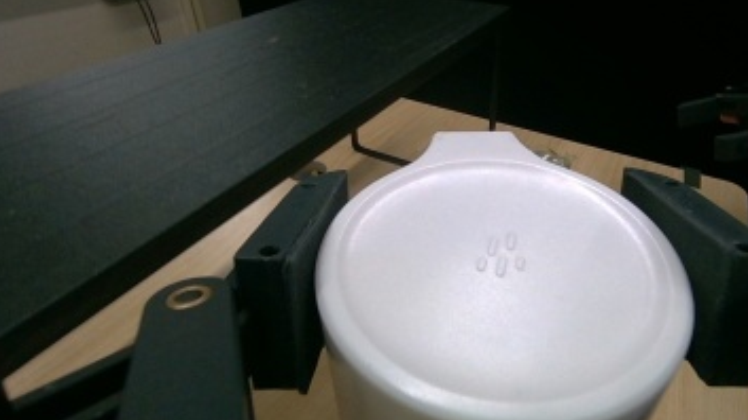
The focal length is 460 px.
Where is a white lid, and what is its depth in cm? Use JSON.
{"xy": [501, 281], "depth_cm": 7.2}
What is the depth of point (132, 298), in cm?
45.8
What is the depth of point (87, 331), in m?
0.425
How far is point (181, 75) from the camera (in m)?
0.322
